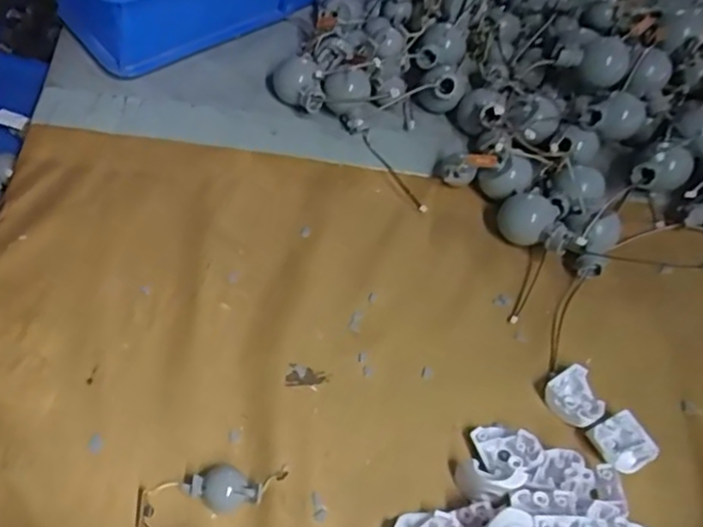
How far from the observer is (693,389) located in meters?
0.496

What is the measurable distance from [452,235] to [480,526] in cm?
22.2

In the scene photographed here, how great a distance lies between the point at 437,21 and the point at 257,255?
11.51 inches

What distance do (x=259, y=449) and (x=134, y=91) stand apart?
32.2cm

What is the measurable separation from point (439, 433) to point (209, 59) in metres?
0.365

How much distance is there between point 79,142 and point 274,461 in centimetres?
29.5

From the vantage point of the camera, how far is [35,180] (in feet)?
1.564

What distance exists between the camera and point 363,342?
0.451 meters

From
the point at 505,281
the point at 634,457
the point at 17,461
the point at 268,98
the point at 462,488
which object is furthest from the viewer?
the point at 268,98

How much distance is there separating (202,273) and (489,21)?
0.392 metres

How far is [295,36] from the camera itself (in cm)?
64.4

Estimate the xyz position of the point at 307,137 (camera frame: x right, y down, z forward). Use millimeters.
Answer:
(-38, -102, 563)

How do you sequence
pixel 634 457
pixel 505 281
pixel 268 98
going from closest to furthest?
1. pixel 634 457
2. pixel 505 281
3. pixel 268 98

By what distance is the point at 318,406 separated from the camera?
1.361ft

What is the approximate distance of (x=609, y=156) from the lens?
0.645m

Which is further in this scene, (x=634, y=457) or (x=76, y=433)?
(x=634, y=457)

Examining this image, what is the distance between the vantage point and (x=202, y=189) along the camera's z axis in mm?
496

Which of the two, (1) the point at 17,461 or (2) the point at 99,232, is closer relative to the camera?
(1) the point at 17,461

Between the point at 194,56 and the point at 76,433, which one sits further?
the point at 194,56

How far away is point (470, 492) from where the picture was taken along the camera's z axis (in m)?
0.396

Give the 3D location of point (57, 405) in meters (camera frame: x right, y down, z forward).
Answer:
(-0.174, 0.084, 0.377)

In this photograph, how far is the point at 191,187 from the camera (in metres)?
0.494

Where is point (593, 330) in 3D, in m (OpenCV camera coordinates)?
(0.161, 0.047, 0.502)
